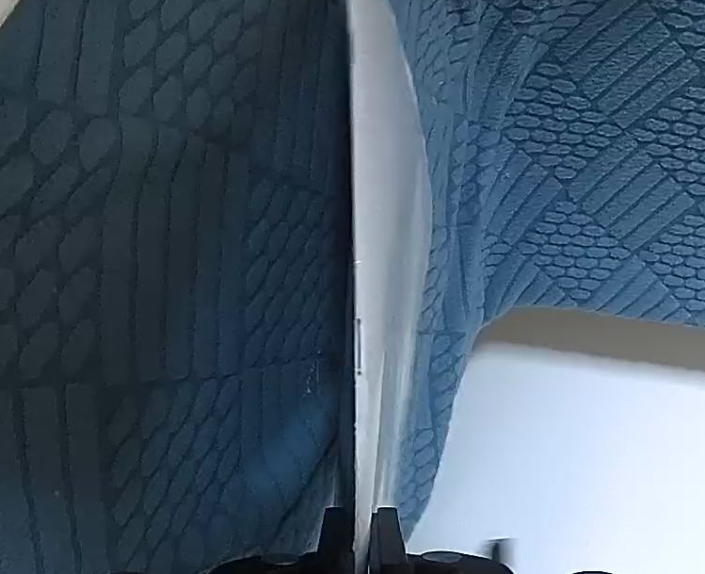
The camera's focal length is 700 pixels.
Operator: How far is the spot at column 686, row 248 from me, looking through this camera? Report lengths in meters.
Robot: 0.38 m.
Operator: What's the additional depth of the spot at column 192, row 222 compared with the spot at column 61, row 172? Report lengths in meters.
Robot: 0.04 m.
Operator: Distance from camera to the spot at column 481, row 404 minus distance to the spot at column 262, row 20: what is it? Report lengths in meters.
Robot: 0.36 m.
Operator: How far from the camera would you say the spot at column 666, row 552 is? Report lengths in meters.
Robot: 0.44 m.
Operator: From the camera, how far is the spot at column 622, row 559? Report lengths in meters.
Robot: 0.44 m.
Operator: how far between the spot at column 622, row 559 and the spot at column 686, row 248
Report lengths in meters.
Robot: 0.22 m.
Operator: Roughly how far is the spot at column 666, row 552 from the spot at column 61, row 172 in the actual scene? Report lengths in meters.
Robot: 0.46 m.
